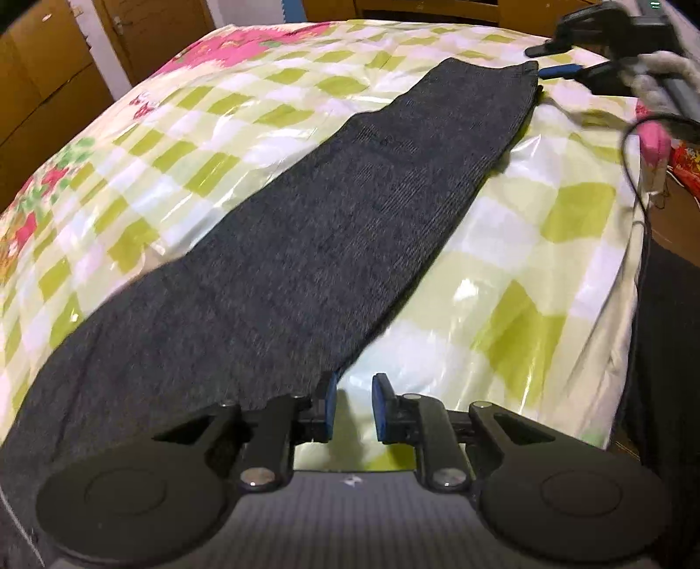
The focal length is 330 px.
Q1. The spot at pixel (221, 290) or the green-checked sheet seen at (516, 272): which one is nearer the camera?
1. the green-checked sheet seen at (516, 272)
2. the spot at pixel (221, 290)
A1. 1

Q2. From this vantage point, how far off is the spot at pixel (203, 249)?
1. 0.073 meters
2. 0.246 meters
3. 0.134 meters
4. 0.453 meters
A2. 2

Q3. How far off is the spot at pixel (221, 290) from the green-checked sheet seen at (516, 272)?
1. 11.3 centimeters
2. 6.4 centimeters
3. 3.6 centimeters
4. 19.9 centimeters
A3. 4

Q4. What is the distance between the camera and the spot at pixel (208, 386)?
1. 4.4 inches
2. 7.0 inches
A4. 2

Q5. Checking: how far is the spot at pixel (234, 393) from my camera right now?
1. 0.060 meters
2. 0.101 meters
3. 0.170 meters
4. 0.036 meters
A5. 3

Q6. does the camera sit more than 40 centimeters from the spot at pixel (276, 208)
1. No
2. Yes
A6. 1

